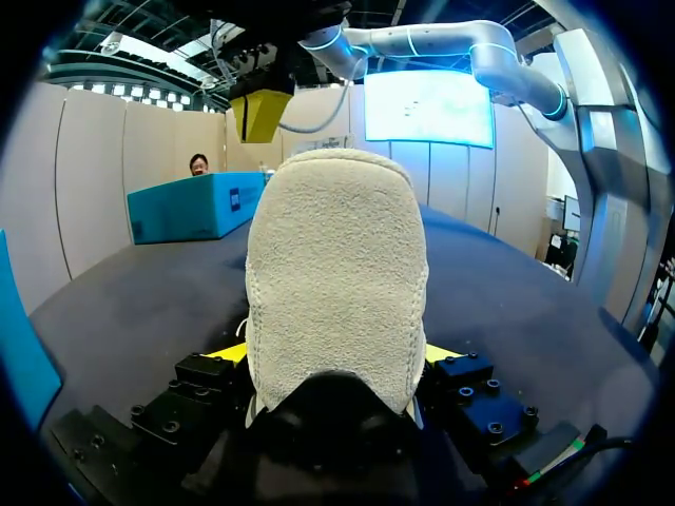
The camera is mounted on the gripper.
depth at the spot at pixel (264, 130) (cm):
13.1
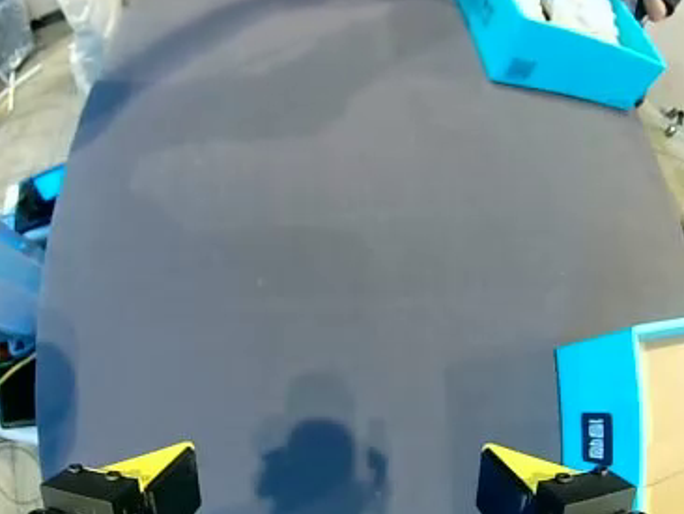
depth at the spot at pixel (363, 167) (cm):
47.8
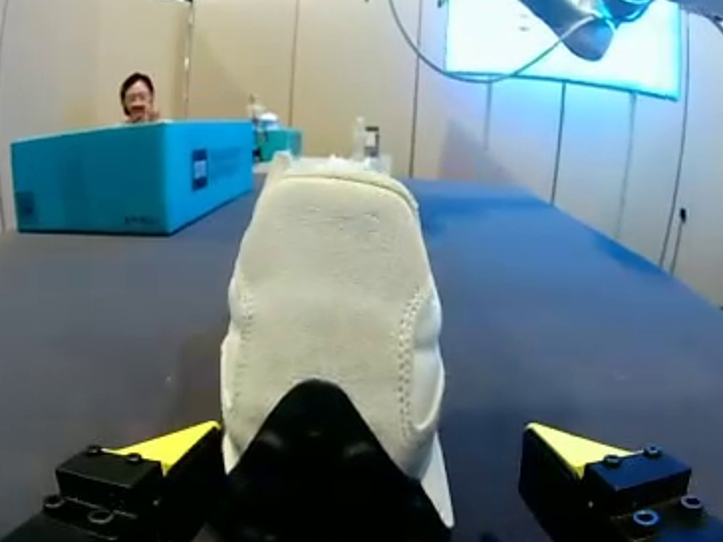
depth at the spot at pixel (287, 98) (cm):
240.6
